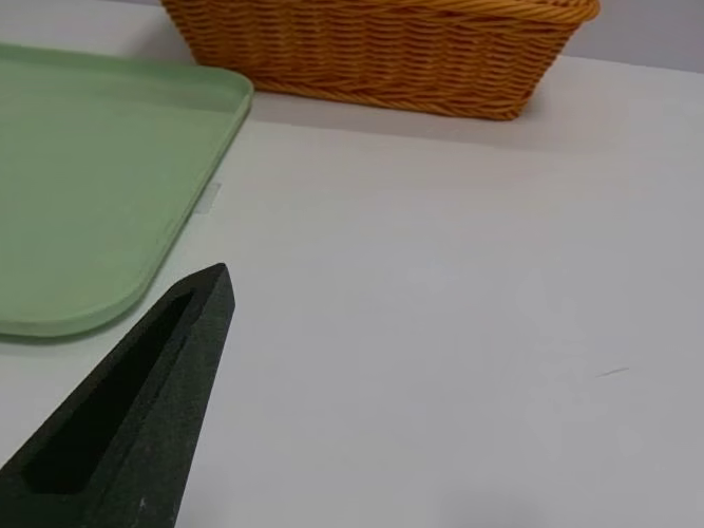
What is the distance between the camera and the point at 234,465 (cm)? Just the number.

23.0

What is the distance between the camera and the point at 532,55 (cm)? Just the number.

43.0

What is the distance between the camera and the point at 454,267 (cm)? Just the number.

32.9

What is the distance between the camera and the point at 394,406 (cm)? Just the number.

25.4

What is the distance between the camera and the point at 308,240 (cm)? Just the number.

34.2

